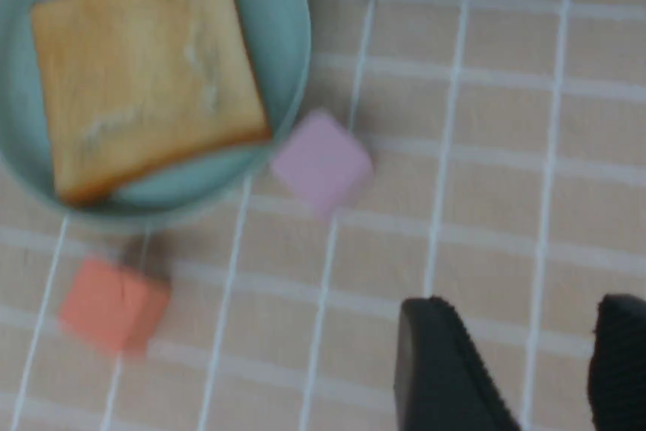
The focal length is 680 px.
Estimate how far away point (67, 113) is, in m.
0.36
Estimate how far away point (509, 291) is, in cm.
31.8
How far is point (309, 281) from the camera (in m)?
0.34
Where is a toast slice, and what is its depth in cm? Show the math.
Position in the image: (149, 88)
Edge pixels: (45, 109), (242, 38)
Apparent span = √((242 − 45)² + (109 − 38)²) = 209 px
Real span ≈ 11.3 cm
Distance from the camera = focal length × real span ÷ apparent span = 680 × 11.3 ÷ 209 = 36.8 cm
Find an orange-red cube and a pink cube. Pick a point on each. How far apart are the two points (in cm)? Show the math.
Orange-red cube: at (116, 302), depth ≈ 31.7 cm
Pink cube: at (322, 161), depth ≈ 31.7 cm
Offset across the image ≈ 11.7 cm
Depth offset = 31.7 − 31.7 = 0.0 cm
Straight-line distance = √(offset across the image² + depth offset²) = √(11.7² + 0.0²) = 11.7 cm
